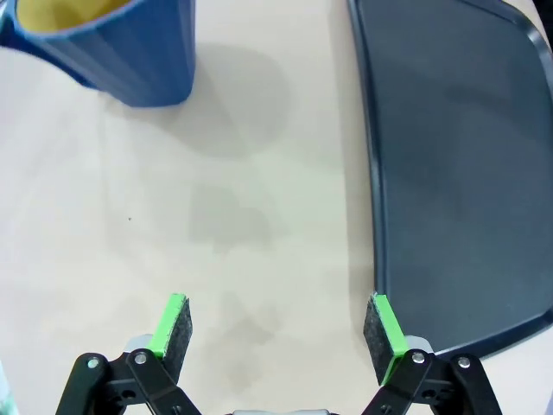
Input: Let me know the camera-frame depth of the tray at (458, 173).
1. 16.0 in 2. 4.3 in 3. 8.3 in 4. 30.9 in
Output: 3
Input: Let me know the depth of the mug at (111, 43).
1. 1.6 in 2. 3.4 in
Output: 2
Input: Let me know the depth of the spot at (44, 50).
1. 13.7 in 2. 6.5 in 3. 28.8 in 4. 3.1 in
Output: 4
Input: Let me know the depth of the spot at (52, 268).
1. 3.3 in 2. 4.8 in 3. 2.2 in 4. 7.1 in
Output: 4
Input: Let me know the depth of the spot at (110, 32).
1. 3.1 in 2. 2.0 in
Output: 1
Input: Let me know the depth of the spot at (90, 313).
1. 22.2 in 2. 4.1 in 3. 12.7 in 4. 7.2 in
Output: 4
